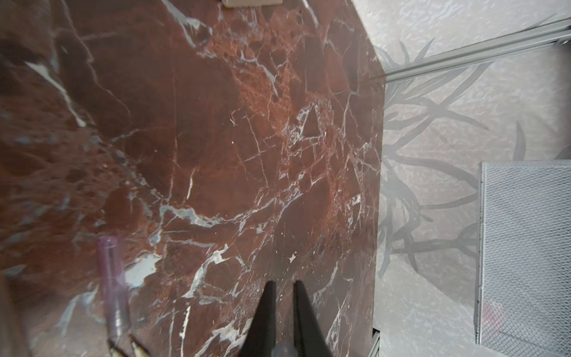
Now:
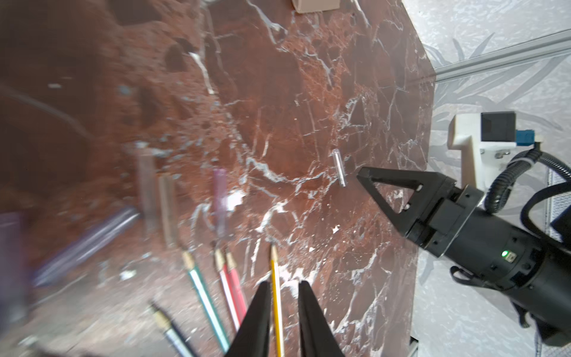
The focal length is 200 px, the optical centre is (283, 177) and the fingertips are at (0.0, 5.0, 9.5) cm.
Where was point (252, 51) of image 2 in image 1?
[156, 58]
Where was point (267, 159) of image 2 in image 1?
[193, 201]
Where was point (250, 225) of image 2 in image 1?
[173, 294]
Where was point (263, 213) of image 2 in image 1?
[192, 273]
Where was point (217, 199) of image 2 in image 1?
[109, 279]
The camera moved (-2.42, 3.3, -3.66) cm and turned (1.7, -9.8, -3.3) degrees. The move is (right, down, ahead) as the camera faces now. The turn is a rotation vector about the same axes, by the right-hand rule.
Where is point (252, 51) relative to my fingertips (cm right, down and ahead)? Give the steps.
In image 1: (156, 58)
Lens distortion: small
Corrected for the turn = (156, 58) rotated by (-1.7, 9.8, 3.3) degrees = (207, 70)
Disparity in x = 207 - 252 = -45 px
Pixels from centre = 207 - 283 = -76 px
Depth = (focal length * move right - pixels from centre * move ahead) / disparity = (200 * (-2.42) - (-76) * (-3.66)) / (-45) = (-484 - 278.16) / (-45) = -762.16 / (-45) = 16.9 cm
Right of the camera: about -2.6 cm
Down from the camera: about -10.0 cm
Offset = (right, down, depth) - fingertips = (-2.6, -10.0, 16.9) - (0.0, 5.0, 9.5) = (-2.6, -15.0, 7.4) cm
Is that point where the fingertips would close? no
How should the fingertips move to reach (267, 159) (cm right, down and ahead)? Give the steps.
In image 1: (193, 201)
Lens distortion: small
Corrected for the turn = (193, 201) rotated by (-1.7, 9.8, 3.3) degrees = (230, 201)
Disparity in y = 201 - 159 = 42 px
Pixels from centre = 201 - 177 = 24 px
Depth = (focal length * move down - pixels from centre * move ahead) / disparity = (200 * 3.3 - 24 * (-3.66)) / 42 = (660 - (-87.84)) / 42 = 747.84 / 42 = 17.8 cm
Right of the camera = (x - centre x) * depth / focal length = (267 - 283) * 17.8 / 200 = -1.4 cm
Down from the camera = (y - centre y) * depth / focal length = (159 - 177) * 17.8 / 200 = -1.6 cm
Offset = (right, down, depth) - fingertips = (-1.4, -1.6, 17.8) - (0.0, 5.0, 9.5) = (-1.4, -6.6, 8.3) cm
Is that point where the fingertips would close? no
